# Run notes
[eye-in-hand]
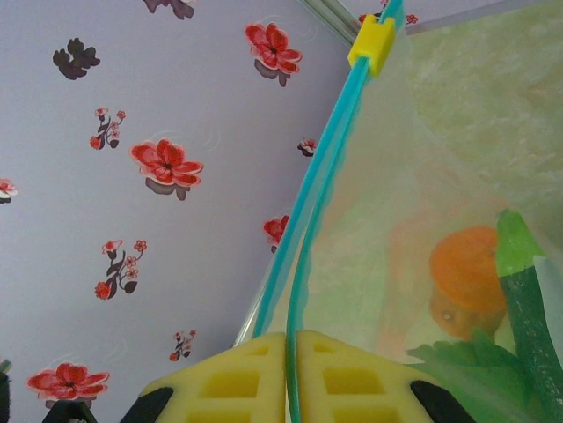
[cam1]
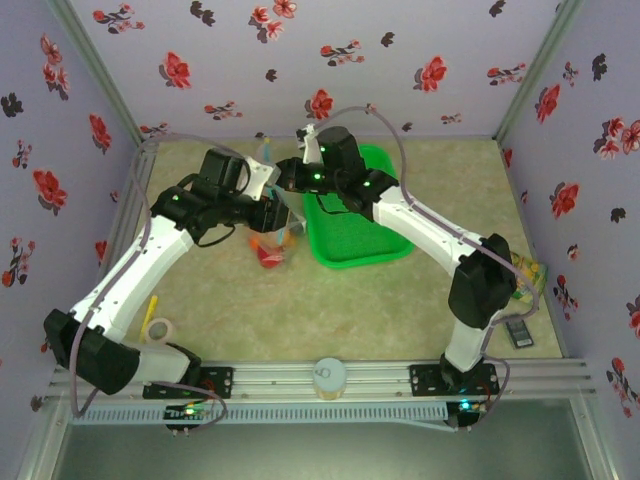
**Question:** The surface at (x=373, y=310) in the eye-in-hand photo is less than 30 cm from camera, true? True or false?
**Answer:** false

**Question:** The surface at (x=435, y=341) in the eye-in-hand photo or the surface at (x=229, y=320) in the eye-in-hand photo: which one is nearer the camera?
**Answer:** It looks like the surface at (x=435, y=341) in the eye-in-hand photo is nearer.

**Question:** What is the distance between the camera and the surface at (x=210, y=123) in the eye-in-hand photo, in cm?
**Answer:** Somewhere near 58.6 cm.

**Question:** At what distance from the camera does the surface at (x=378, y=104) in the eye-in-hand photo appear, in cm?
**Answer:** Around 55.0 cm.

